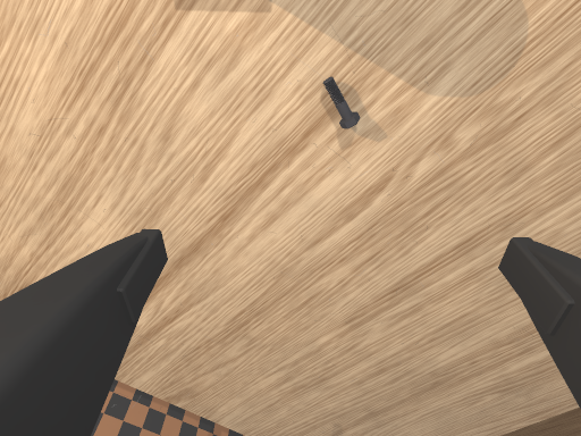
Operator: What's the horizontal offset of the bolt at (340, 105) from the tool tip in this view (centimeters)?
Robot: right by 1.7 cm
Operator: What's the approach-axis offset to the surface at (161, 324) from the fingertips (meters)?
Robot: 0.170 m
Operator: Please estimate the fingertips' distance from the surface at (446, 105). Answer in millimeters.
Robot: 192 mm
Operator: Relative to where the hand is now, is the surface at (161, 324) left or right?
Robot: left
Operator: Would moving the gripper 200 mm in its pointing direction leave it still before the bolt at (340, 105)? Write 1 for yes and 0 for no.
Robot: 0
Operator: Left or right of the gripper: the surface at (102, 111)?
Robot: left
